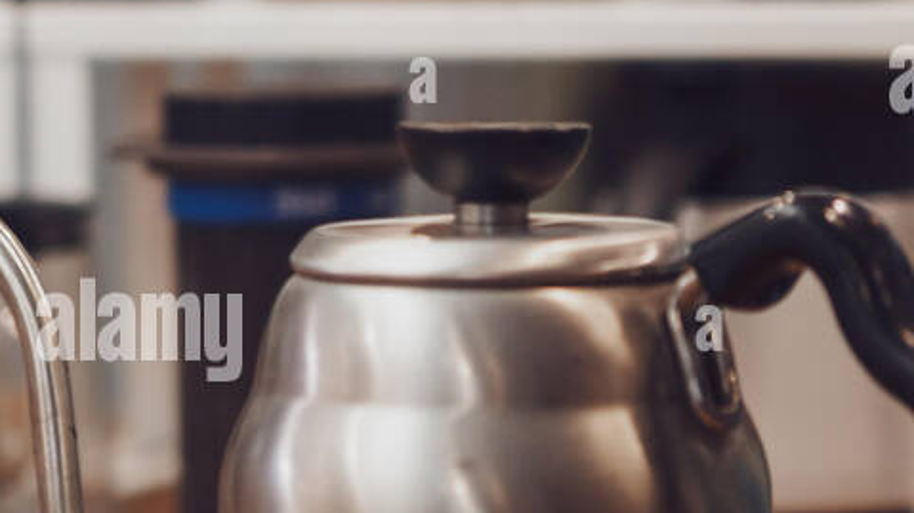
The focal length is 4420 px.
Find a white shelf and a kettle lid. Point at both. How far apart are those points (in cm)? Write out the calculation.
White shelf: at (571, 21), depth ≈ 145.4 cm
Kettle lid: at (493, 220), depth ≈ 105.2 cm
Gap across the image ≈ 10.2 cm
Depth gap = 145.4 - 105.2 = 40.2 cm
Total distance = √(gap across the image² + depth gap²) = √(10.2² + 40.2²) = 41.5 cm
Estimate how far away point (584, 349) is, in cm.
103.6
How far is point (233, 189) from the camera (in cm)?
138.8
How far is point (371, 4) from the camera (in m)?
1.502
